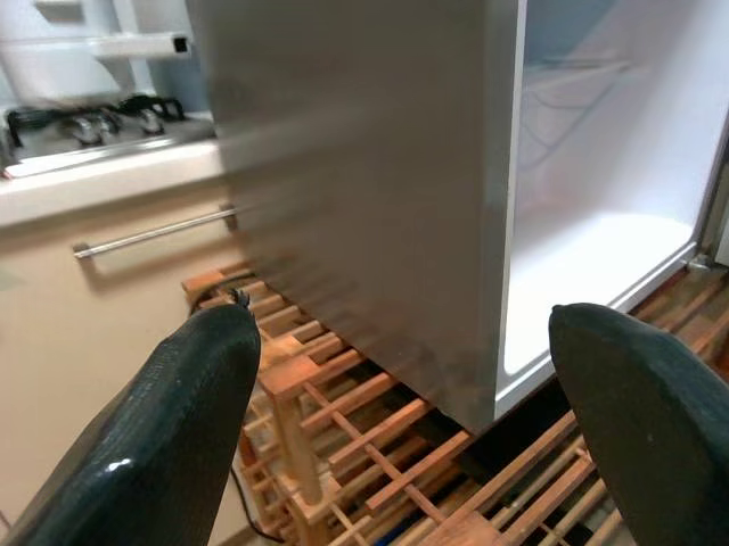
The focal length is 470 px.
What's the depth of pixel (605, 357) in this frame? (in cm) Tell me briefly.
From the lens, pixel (605, 357) is about 8 cm away.

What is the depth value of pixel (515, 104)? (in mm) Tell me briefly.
From the lens, pixel (515, 104) is about 232 mm away.

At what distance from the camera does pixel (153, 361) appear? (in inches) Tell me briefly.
Along the camera's viewing axis, pixel (153, 361) is 3 in out.

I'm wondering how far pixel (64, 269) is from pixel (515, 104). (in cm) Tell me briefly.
The segment joining pixel (515, 104) and pixel (64, 269) has a length of 52 cm.

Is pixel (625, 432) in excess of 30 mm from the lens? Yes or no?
Yes

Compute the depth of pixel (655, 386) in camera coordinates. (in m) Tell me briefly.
Measured from the camera, pixel (655, 386) is 0.07 m away.

